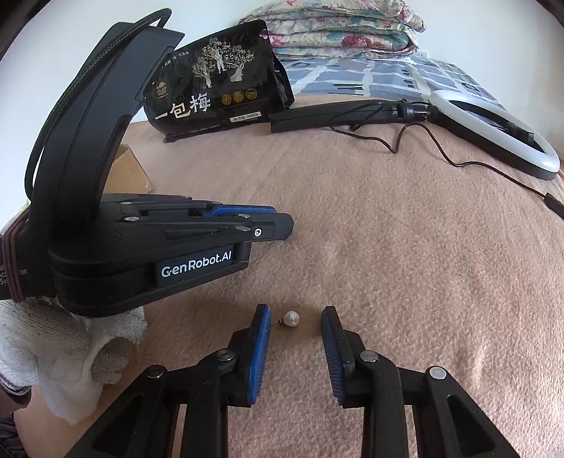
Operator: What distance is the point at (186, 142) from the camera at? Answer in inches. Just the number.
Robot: 13.1
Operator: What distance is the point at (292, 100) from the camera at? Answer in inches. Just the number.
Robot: 12.7
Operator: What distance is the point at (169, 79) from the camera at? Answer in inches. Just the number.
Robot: 11.0
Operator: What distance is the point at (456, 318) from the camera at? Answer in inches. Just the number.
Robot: 3.9
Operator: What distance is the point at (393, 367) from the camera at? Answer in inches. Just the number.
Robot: 2.5
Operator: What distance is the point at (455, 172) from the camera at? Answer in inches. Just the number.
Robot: 7.1
